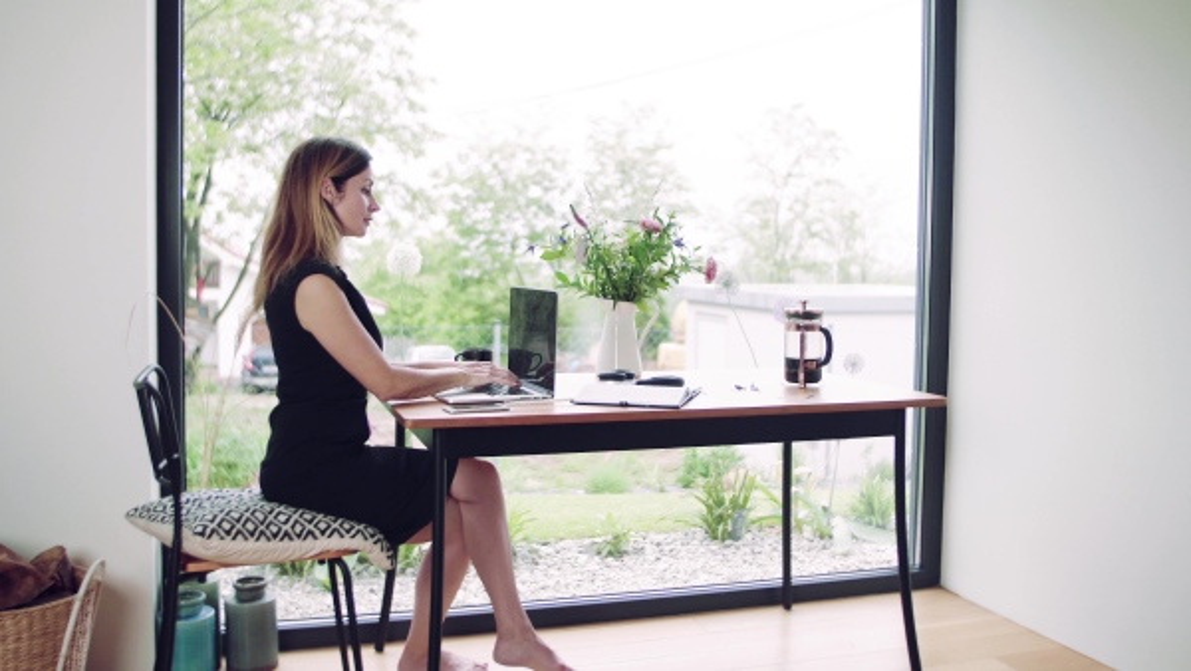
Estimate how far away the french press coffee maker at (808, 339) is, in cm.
287.7
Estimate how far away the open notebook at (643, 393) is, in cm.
252.7
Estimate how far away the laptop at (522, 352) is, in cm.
260.2
